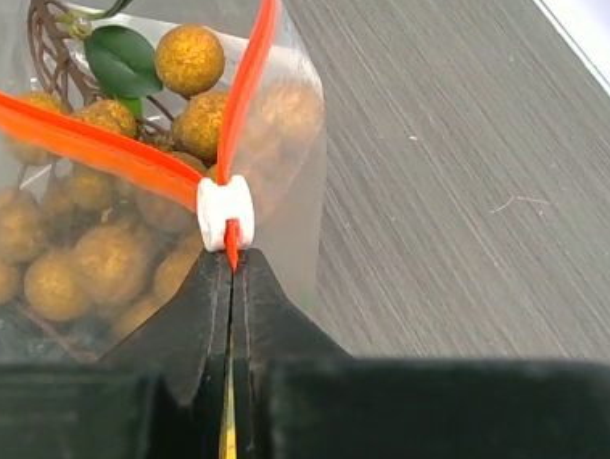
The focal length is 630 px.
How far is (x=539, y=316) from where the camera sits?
46.1 centimetres

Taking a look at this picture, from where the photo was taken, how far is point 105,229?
21.4cm

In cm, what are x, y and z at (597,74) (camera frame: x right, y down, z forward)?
(26.6, -14.2, 59.3)

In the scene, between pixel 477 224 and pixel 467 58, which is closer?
pixel 477 224

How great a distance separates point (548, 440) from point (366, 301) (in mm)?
395

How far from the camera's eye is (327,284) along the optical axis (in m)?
0.424

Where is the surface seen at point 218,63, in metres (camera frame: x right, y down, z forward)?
(-0.033, -0.063, 0.236)

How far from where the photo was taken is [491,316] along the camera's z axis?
450mm

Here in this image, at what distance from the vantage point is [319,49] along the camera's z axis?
0.511 meters

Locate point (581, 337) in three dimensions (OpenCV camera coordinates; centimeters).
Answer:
(19.0, 7.4, 46.3)

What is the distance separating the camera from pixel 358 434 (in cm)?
3.4

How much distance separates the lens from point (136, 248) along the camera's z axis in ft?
0.691

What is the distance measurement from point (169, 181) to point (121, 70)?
114 mm

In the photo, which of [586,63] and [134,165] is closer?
[134,165]

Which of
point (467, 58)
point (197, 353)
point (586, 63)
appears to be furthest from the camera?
point (586, 63)

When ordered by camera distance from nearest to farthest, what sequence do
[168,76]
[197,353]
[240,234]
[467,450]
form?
[467,450] < [197,353] < [240,234] < [168,76]

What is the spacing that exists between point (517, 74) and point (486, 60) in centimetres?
3.0

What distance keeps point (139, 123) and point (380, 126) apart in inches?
11.40

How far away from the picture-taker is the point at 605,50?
1.970 feet

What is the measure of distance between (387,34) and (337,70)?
0.068 m

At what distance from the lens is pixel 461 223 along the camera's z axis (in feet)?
1.563

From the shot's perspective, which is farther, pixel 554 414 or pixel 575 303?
pixel 575 303

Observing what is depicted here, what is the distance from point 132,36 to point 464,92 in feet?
1.170
